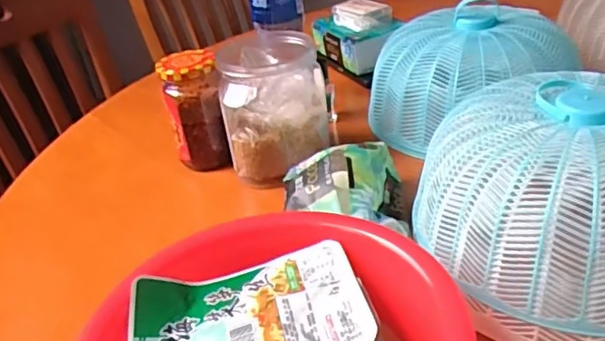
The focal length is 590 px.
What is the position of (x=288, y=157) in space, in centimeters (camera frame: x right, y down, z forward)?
(-1.4, -1.3, 59.7)

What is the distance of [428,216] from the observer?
0.463 metres

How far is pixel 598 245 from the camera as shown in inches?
14.28

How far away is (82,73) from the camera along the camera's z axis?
1.152 metres

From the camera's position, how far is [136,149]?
759 mm

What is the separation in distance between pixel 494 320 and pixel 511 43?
30.7 centimetres

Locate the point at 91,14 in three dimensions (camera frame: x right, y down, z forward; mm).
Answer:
(-415, -305, 1147)

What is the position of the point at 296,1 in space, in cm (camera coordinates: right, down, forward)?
(-0.7, -20.2, 70.1)

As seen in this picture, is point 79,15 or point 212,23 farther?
point 212,23

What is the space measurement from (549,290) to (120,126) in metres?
0.603

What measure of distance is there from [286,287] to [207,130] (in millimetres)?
289

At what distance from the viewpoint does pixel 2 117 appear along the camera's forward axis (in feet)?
3.348

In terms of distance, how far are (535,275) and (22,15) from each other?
994mm

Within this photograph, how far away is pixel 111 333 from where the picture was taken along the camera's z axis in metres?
0.375

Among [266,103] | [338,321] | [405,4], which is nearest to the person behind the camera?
[338,321]

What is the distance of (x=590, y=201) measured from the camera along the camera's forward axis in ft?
1.189

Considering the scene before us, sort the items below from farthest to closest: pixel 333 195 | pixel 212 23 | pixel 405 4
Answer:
pixel 405 4 → pixel 212 23 → pixel 333 195

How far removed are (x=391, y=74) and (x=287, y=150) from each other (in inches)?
5.89

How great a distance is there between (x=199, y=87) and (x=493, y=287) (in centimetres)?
36.5

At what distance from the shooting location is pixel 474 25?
2.107 ft

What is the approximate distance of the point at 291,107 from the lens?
1.942 ft

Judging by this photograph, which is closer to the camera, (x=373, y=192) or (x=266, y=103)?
(x=373, y=192)
